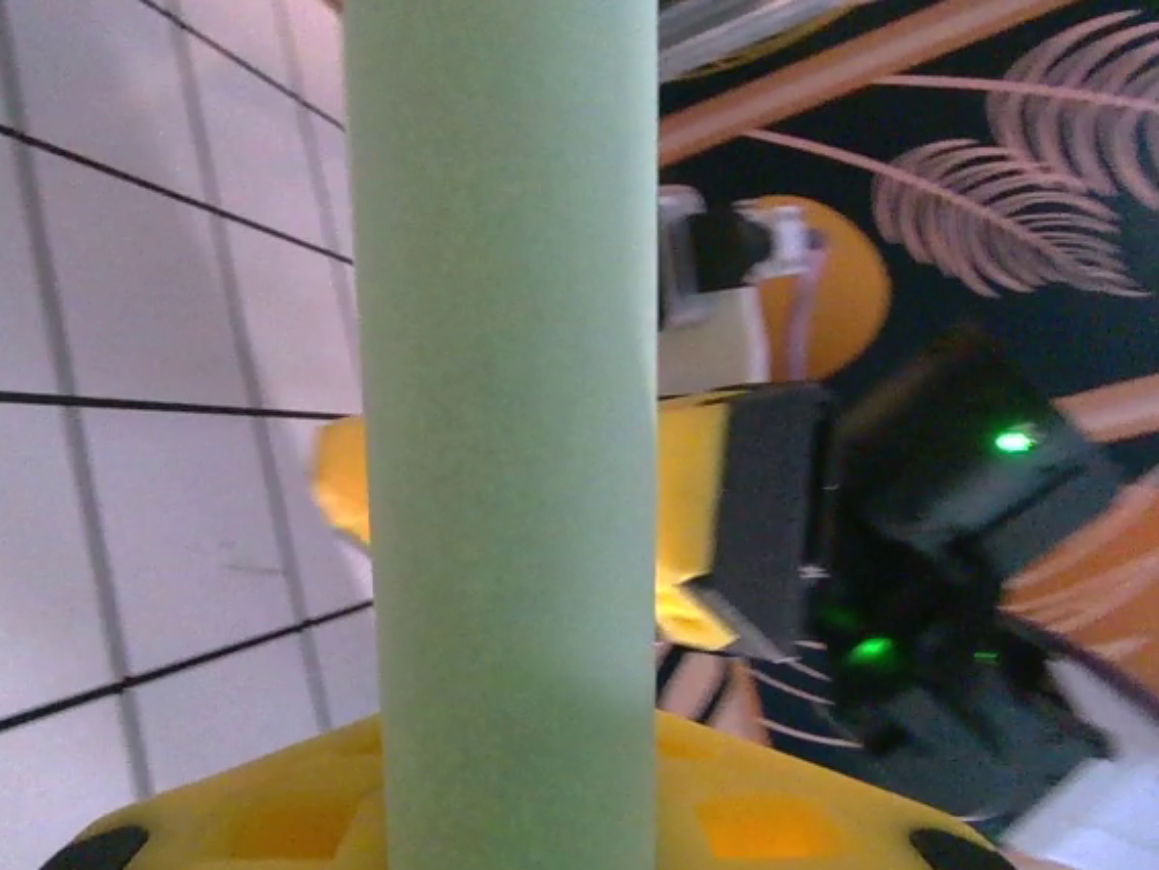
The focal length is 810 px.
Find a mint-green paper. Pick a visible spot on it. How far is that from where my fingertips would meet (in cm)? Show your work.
Where the fingertips would meet: at (524, 741), depth ≈ 9.4 cm
Mint-green paper: at (500, 68), depth ≈ 5.1 cm
Ahead = object depth - fingertip depth = 5.1 - 9.4 = -4.3 cm
Right of the fingertips ≈ -0.2 cm
Down from the fingertips ≈ -5.8 cm
Straight-line distance = √(ahead² + right² + down²) = √((-4.3)² + (-0.2)² + (-5.8)²) = 7.2 cm
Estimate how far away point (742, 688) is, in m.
0.730
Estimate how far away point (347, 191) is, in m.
0.515
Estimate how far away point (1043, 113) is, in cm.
66.4
